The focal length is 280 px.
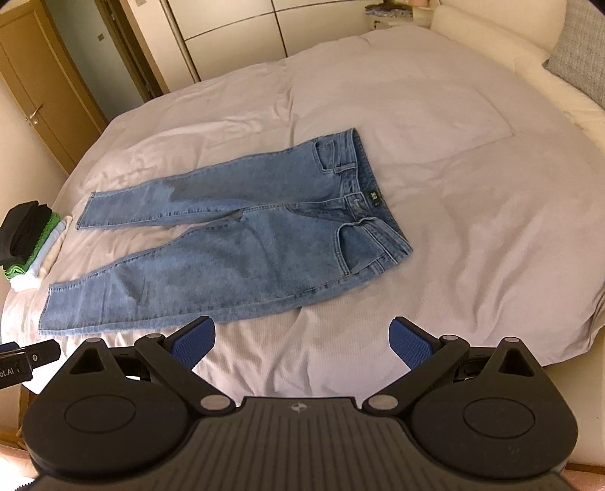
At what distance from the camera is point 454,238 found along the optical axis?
438 mm

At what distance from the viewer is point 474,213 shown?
437 millimetres

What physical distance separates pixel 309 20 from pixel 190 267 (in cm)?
214.7

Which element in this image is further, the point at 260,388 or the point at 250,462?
the point at 260,388

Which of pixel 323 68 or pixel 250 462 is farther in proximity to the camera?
pixel 323 68

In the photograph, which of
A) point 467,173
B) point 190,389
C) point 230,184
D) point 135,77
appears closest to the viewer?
point 190,389

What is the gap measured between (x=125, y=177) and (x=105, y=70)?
10.731 feet

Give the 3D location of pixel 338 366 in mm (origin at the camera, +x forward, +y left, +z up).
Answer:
(397, -56, -168)

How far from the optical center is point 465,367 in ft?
0.25

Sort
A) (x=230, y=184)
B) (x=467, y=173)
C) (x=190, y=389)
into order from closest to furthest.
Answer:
1. (x=190, y=389)
2. (x=467, y=173)
3. (x=230, y=184)

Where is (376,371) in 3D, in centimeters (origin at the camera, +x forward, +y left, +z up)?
(38.7, -11.3, -17.6)

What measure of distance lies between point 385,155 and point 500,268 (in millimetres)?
350

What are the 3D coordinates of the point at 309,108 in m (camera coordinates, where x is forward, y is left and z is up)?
(0.749, -0.025, 0.422)

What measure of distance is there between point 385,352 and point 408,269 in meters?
0.14

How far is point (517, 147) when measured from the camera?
0.46 meters

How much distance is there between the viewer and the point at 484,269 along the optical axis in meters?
0.39

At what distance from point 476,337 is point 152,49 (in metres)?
2.67

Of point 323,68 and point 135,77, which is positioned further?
point 135,77

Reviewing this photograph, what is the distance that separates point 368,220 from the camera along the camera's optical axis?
50.3 centimetres

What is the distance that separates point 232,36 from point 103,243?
199.7 cm

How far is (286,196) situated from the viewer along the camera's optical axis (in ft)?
2.00

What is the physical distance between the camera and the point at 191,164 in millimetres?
800

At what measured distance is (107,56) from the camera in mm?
2296
